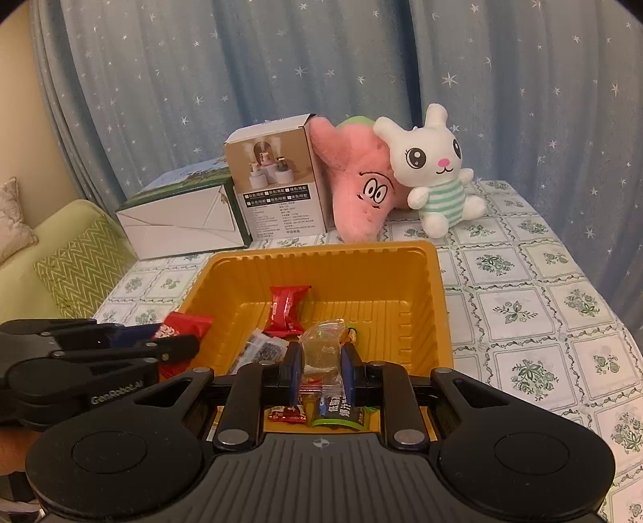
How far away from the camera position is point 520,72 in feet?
1.316

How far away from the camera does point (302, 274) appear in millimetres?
344

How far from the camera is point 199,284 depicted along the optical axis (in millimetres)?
330

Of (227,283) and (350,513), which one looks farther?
(227,283)

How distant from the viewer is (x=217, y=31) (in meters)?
0.549

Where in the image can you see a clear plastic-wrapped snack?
[322,342]

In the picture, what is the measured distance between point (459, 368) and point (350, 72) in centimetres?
55.4

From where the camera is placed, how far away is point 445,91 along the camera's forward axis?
17.91 inches

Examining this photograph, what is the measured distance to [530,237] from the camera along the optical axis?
1.223 ft

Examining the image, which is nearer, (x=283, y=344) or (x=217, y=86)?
(x=283, y=344)

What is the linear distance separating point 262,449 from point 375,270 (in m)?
0.281

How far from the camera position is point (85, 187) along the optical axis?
3.620 ft

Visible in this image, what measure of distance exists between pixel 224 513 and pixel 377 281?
30.4 cm

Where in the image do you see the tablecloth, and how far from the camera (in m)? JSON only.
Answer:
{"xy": [523, 322], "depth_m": 0.272}

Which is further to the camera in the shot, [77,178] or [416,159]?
[77,178]

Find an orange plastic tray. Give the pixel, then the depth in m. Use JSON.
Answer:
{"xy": [402, 258], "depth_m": 0.306}

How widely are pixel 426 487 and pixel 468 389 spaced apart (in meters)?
0.043

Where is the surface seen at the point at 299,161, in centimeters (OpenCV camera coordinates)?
(-3.1, -17.0, 41.5)

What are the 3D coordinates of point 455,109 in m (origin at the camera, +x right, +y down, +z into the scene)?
(0.259, -0.327, 0.472)

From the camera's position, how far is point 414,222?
1.508 ft
